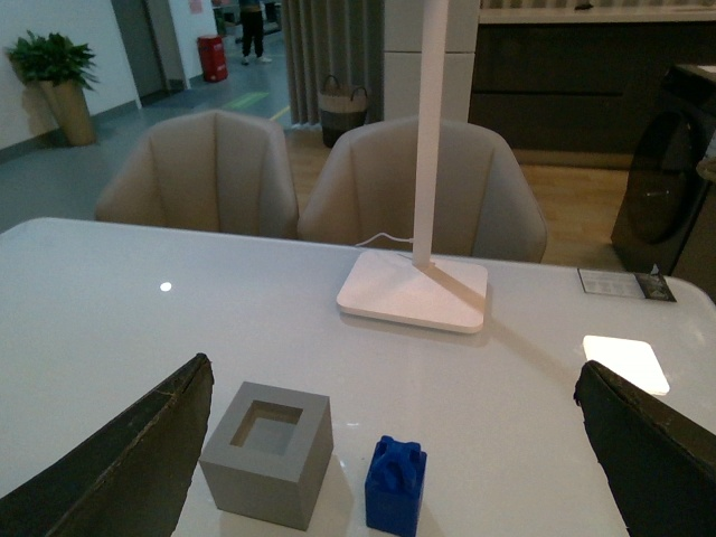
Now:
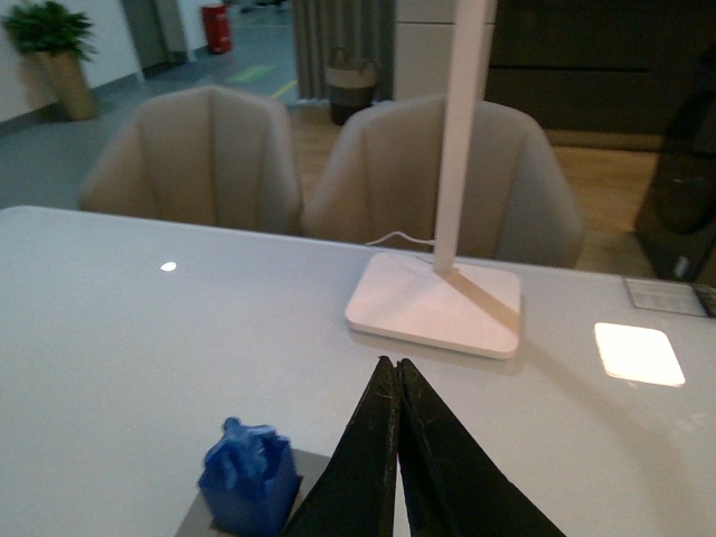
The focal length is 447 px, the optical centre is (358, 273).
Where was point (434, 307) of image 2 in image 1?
[413, 293]
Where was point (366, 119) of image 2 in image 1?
[353, 138]
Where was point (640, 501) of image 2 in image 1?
[578, 436]
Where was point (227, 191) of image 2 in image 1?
[230, 204]
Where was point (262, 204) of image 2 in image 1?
[261, 214]
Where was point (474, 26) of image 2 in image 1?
[436, 59]
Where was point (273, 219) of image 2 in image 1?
[272, 227]
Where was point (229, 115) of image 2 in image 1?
[232, 136]
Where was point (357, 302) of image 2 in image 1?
[347, 290]
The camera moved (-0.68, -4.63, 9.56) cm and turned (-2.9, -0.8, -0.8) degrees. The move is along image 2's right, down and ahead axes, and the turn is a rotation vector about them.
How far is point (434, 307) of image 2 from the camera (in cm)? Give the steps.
Match in image 1: (413, 293)
Lens distortion: small
Without the rotation = (413, 293) rotated by (2.9, 0.8, 0.8) degrees = (419, 271)
Shift in y = 271 - 307 = -36 px
Pixels from centre = 271 - 273 = -2 px
Depth = (focal length * move down - pixels from centre * move ahead) / shift = (447 * (-4.63) - (-2) * 9.56) / (-36) = (-2069.61 - (-19.12)) / (-36) = -2050.49 / (-36) = 57.0 cm
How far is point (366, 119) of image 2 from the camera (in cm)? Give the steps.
Match in image 1: (353, 138)
Lens distortion: small
Without the rotation = (353, 138) rotated by (2.9, 0.8, 0.8) degrees = (361, 113)
Shift in y = 113 - 119 = -6 px, too small to triangulate
Depth by eye: about 80.4 cm
